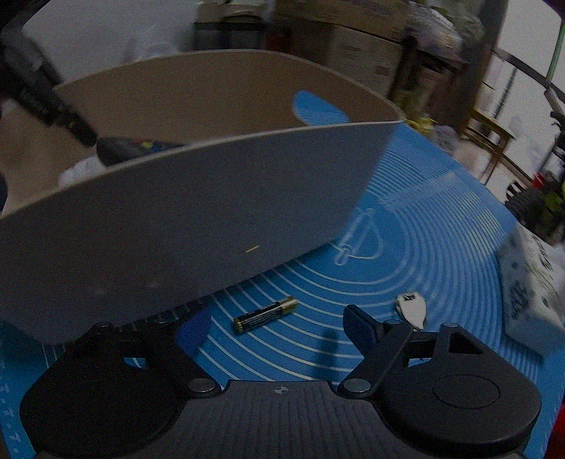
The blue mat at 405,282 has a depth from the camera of 20.8 cm.
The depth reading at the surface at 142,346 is 8.0 cm.
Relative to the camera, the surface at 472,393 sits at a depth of 4.4 cm.
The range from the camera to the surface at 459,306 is 19.9 cm.
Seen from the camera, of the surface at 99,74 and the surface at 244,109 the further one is the surface at 244,109.
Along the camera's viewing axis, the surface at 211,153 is 8.3 cm out.
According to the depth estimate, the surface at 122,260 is 9.9 cm from the camera.
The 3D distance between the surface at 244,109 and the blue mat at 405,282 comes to 25.0 cm.
